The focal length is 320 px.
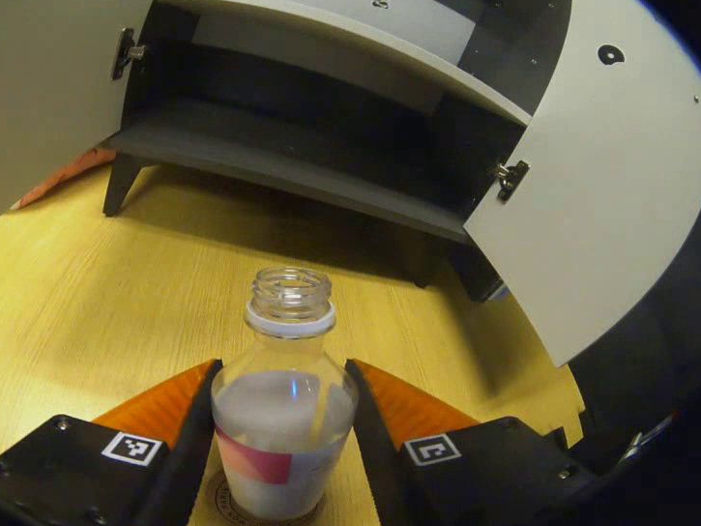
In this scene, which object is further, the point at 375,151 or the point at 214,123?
the point at 375,151

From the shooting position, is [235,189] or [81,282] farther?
[235,189]

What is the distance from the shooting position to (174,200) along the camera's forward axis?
1.193ft

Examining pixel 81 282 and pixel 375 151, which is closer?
pixel 81 282

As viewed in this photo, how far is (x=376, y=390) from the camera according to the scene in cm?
12.3

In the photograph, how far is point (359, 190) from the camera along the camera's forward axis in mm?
324

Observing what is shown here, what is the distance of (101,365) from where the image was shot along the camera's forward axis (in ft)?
0.577

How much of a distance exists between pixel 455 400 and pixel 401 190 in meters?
0.295

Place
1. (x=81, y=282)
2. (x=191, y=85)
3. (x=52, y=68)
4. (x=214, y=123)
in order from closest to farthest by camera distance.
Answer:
(x=52, y=68) → (x=81, y=282) → (x=214, y=123) → (x=191, y=85)

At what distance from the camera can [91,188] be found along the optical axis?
0.307 meters

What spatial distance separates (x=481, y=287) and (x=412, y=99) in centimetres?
39.0

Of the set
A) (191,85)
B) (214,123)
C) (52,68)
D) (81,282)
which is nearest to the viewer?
(52,68)

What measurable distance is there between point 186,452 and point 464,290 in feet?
1.642

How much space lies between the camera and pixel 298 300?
0.315 feet

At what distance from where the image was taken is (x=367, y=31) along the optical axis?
0.683 feet

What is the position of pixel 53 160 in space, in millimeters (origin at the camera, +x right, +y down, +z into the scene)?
(-203, -79, 129)

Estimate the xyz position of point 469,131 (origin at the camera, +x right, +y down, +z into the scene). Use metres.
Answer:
(0.194, -0.220, 0.413)

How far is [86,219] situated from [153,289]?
6.02 inches

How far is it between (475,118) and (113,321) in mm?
543

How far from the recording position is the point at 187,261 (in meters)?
0.301

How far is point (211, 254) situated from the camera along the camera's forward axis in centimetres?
32.4

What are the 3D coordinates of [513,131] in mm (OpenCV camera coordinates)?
(219, -177, 323)

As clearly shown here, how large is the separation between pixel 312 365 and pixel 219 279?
23.4cm
